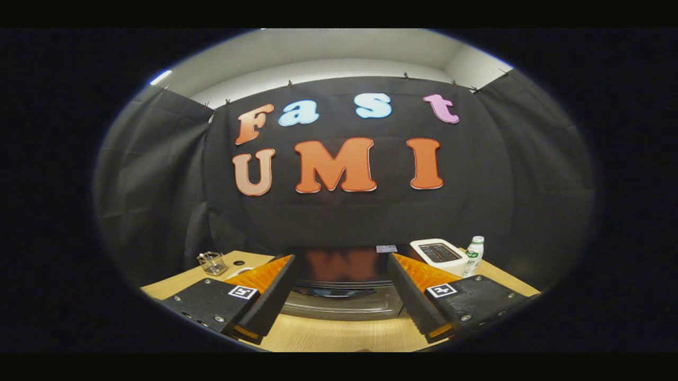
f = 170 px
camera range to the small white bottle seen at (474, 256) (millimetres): 342
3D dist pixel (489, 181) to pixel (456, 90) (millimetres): 672
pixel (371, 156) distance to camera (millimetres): 776
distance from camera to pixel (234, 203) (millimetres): 904
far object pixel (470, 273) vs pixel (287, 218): pixel (287, 218)
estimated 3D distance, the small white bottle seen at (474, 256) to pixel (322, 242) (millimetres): 683
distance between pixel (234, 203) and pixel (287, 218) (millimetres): 381
